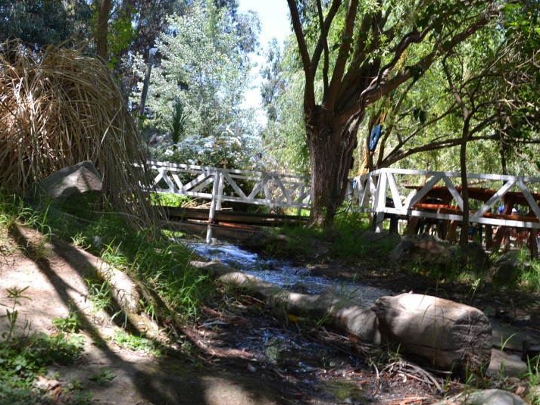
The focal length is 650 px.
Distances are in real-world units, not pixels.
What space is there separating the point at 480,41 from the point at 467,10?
412 centimetres

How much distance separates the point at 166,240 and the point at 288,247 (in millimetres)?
3225

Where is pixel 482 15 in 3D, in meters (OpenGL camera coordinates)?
(2.69, 2.36, -8.13)

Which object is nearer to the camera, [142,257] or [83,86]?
[142,257]

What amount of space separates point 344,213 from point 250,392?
7.25 metres

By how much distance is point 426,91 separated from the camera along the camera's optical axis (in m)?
15.1

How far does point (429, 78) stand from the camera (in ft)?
48.8

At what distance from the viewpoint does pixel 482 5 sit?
824 centimetres

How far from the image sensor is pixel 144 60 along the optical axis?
108ft

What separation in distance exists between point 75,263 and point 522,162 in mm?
13725

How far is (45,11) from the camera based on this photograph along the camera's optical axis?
17513 mm

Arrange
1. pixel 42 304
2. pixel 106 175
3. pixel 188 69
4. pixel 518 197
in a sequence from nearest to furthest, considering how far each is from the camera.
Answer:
1. pixel 42 304
2. pixel 106 175
3. pixel 518 197
4. pixel 188 69

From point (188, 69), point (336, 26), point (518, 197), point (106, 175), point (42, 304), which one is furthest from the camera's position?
point (188, 69)

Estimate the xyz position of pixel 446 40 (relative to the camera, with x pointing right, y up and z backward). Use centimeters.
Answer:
(236, 217, -862)

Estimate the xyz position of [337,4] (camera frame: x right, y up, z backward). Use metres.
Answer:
(1.00, 2.94, -9.56)

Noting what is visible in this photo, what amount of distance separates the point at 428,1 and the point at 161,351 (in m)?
5.40

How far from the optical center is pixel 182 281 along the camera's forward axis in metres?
4.65

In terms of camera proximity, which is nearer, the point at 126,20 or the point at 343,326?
the point at 343,326

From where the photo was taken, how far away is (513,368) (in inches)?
158

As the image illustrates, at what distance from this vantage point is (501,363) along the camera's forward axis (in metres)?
3.54

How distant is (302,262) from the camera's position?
8101mm

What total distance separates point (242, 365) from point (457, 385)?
4.02 feet
